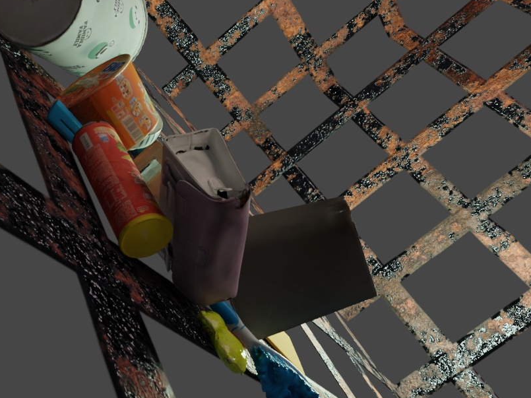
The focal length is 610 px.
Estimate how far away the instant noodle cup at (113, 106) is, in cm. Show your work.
Opposite edges: (55, 129), (143, 83)
Physical span parallel to the image plane ≈ 15.8 cm
Span in pixels = √((143 − 55)² + (129 − 83)²) = 99 px
Distance = focal length × physical span ÷ span in pixels = 610 × 15.8 ÷ 99 = 97.4 cm
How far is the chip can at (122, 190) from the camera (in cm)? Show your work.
Opposite edges: (91, 122), (154, 254)
Physical span parallel to the image plane ≈ 19.7 cm
Span in pixels = √((154 − 91)² + (254 − 122)²) = 146 px
Distance = focal length × physical span ÷ span in pixels = 610 × 19.7 ÷ 146 = 82.3 cm
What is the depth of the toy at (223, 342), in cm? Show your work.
Opposite edges: (199, 311), (246, 370)
Physical span parallel to the image plane ≈ 10.0 cm
Span in pixels = √((246 − 199)² + (370 − 311)²) = 75 px
Distance = focal length × physical span ÷ span in pixels = 610 × 10.0 ÷ 75 = 81.3 cm
